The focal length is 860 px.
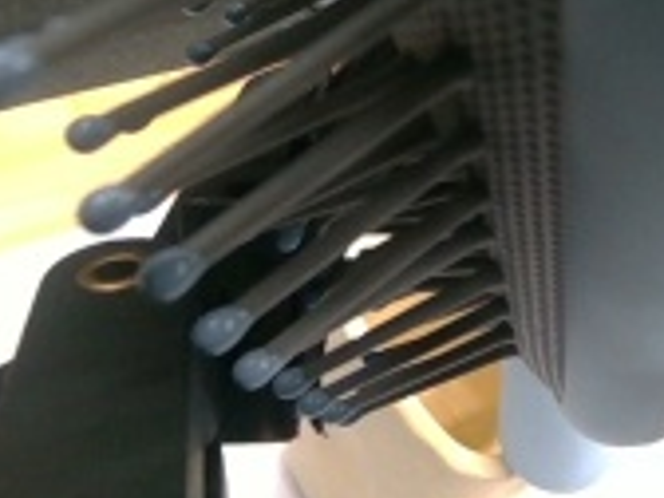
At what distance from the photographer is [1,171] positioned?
41.2cm

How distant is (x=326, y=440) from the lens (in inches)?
10.54

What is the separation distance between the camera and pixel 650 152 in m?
0.05

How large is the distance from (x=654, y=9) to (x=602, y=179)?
1.5cm

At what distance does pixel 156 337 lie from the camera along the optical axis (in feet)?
0.25

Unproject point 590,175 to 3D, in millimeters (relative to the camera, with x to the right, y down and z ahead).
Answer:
(18, -5, 57)

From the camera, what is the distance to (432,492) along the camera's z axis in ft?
0.73

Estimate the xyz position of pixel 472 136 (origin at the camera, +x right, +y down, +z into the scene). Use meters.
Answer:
(0.011, -0.009, 0.065)

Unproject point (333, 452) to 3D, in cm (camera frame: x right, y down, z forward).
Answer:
(0.2, 6.1, 26.4)

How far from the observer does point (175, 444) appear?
0.06 meters

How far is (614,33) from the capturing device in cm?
4.6

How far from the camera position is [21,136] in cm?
42.7

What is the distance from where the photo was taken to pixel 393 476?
9.24 inches
